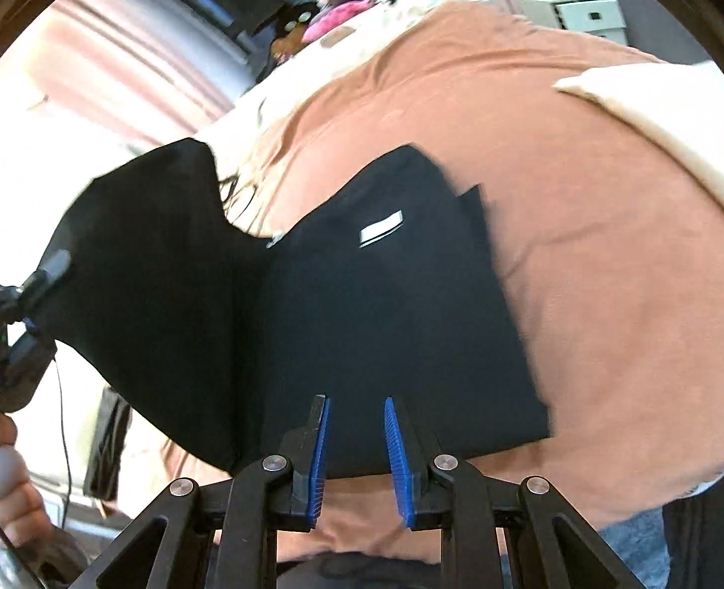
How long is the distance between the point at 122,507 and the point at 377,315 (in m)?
0.708

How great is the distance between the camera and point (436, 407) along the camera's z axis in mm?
171

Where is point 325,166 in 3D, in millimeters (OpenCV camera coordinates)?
(-69, -252, 565)

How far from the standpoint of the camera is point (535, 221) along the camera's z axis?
0.219 m

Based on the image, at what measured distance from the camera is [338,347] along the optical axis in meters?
0.236

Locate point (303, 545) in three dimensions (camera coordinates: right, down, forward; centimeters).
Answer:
(-4.7, 20.1, 18.3)

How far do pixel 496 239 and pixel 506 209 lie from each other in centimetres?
3.5

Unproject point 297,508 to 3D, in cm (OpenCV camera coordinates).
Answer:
(-1.5, 5.1, 5.9)

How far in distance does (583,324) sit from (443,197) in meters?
0.156

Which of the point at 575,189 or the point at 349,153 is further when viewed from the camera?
the point at 349,153

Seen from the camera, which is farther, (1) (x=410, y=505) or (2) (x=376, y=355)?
(2) (x=376, y=355)

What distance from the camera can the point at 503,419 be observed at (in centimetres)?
14.3

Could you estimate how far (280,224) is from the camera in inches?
21.18

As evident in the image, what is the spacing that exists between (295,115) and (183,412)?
31.19 inches

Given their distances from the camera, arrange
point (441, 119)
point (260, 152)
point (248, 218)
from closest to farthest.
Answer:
point (441, 119), point (248, 218), point (260, 152)

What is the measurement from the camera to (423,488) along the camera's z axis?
0.065m

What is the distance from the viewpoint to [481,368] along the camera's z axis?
0.167 metres

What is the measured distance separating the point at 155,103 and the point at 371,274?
178.4 centimetres

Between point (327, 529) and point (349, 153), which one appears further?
point (349, 153)

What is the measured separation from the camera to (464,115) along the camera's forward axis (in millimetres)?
386

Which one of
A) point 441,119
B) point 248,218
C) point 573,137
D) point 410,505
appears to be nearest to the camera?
point 410,505

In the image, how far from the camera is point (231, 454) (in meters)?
0.236

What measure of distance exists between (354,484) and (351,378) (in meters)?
0.083
